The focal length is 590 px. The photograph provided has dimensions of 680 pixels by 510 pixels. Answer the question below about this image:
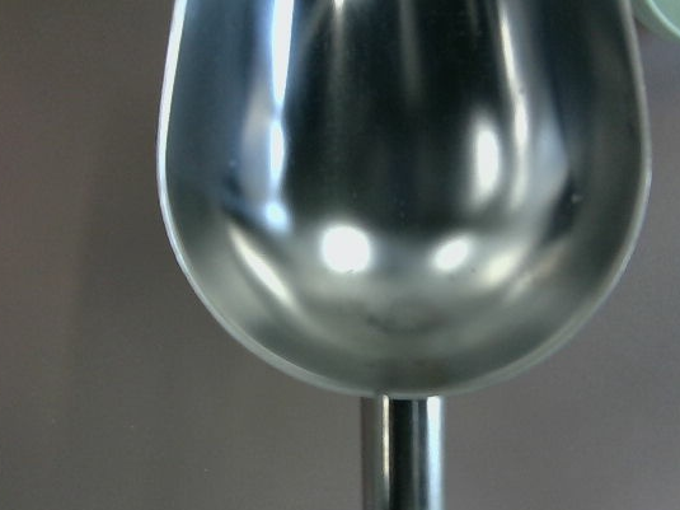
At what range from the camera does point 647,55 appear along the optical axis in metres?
0.35

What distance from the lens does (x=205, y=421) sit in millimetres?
384

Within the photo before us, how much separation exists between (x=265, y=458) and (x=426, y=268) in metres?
0.30

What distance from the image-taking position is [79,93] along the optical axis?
0.32 metres

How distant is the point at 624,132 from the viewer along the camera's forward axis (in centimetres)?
13.9

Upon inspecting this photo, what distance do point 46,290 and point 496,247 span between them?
0.30 m

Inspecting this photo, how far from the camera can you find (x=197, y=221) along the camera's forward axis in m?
0.14

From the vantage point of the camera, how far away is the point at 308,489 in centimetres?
40.7

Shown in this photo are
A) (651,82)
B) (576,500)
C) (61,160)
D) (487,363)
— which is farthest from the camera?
(576,500)

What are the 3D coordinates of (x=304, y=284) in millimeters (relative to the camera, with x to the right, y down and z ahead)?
(-9, 7, 141)

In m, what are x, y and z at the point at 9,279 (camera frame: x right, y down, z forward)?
(-0.192, 0.014, 0.344)

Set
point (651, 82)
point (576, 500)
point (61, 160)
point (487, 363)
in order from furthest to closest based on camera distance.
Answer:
point (576, 500), point (651, 82), point (61, 160), point (487, 363)

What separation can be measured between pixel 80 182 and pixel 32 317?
88mm

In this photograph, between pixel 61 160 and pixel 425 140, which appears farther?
pixel 61 160

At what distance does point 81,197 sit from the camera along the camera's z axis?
0.34 metres

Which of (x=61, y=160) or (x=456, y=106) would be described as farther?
(x=61, y=160)

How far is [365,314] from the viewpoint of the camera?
0.459 feet

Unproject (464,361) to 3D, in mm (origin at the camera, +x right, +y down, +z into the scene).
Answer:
(28, 24, 134)

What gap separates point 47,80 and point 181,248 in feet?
0.77

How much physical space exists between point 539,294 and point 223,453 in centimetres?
30.7

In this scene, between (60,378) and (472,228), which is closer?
(472,228)

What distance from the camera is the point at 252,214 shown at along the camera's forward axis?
14.2 cm

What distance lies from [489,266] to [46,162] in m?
0.28
